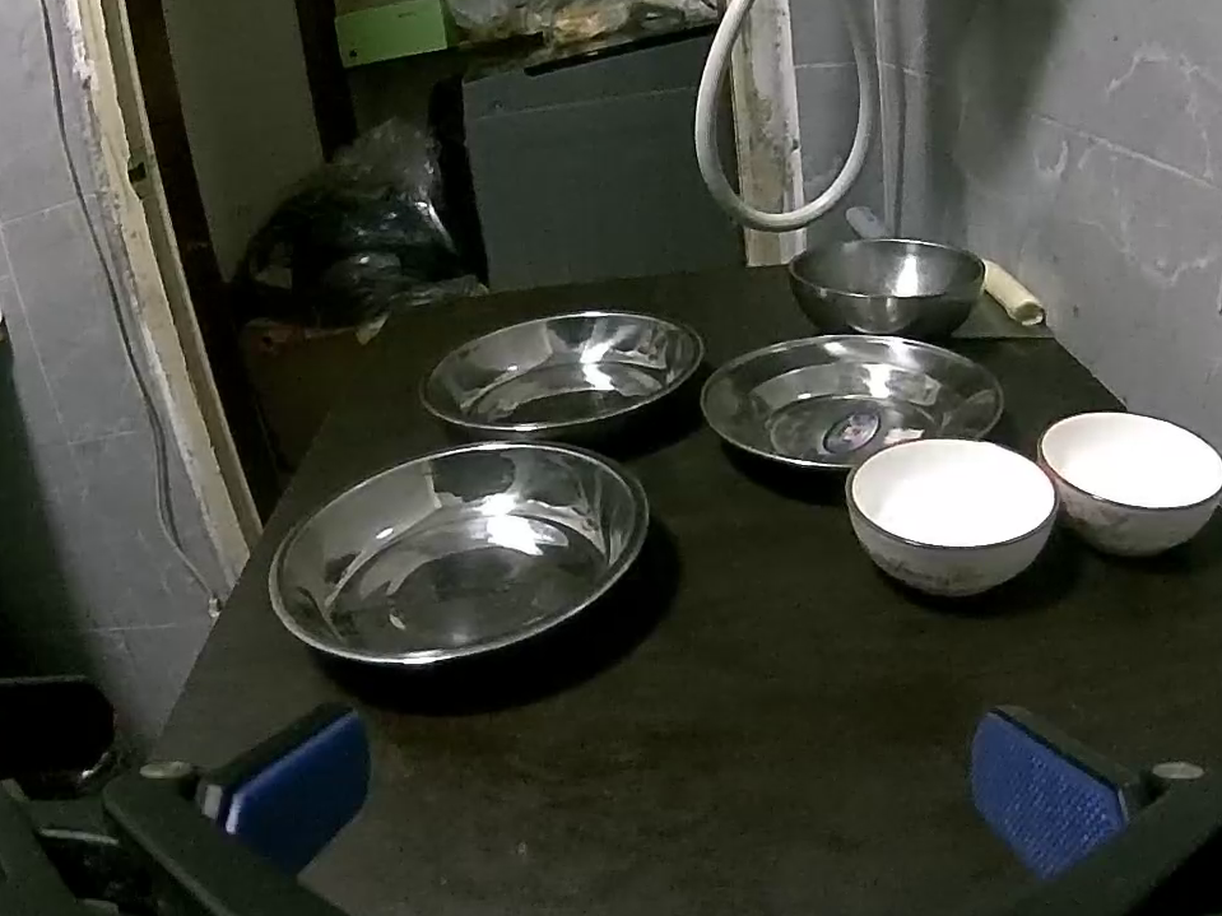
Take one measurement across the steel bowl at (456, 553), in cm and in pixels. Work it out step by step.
Actual size: about 16.4 cm
Opposite edges: (275, 608), (645, 497)
Size in pixels = sqrt((645 - 275)^2 + (608 - 497)^2) = 386 px
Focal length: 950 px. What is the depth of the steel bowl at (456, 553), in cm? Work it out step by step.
Depth = focal length * actual size / size in pixels = 950 * 16.4 / 386 = 40.4 cm
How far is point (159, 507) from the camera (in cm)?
108.2
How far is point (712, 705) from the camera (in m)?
0.333
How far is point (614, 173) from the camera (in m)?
1.283
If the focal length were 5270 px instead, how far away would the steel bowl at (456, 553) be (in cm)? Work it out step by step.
Depth = focal length * actual size / size in pixels = 5270 * 16.4 / 386 = 223.9 cm
